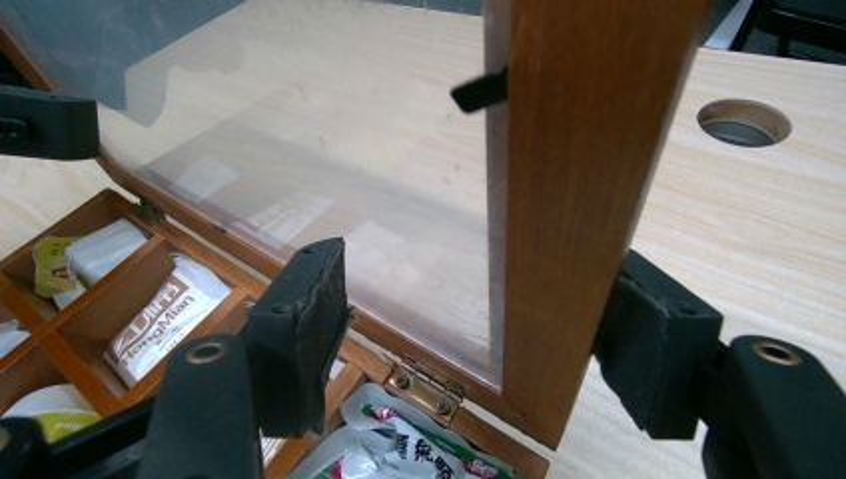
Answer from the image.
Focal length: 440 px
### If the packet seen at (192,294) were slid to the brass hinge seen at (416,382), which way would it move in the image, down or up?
down

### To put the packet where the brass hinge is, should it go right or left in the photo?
right

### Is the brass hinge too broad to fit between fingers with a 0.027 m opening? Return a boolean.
false

